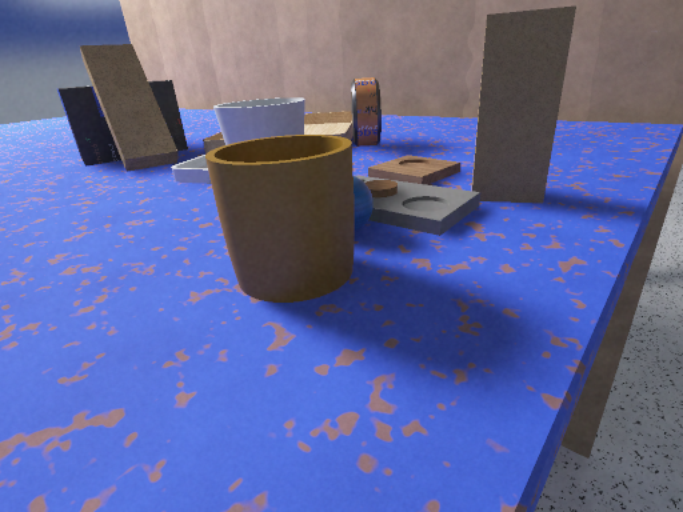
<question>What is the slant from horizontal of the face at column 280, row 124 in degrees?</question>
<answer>82</answer>
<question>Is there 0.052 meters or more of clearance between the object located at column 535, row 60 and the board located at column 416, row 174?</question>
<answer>No</answer>
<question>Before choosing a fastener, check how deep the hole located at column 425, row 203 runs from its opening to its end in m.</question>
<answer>0.003</answer>
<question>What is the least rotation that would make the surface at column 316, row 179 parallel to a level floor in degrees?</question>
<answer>90</answer>
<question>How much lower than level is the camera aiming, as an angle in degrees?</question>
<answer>26</answer>
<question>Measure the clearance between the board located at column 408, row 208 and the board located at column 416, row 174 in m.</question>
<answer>0.023</answer>
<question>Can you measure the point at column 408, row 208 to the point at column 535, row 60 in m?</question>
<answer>0.126</answer>
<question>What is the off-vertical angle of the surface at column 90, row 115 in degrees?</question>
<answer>0</answer>
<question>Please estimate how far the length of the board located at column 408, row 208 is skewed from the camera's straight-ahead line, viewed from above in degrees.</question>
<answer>50</answer>
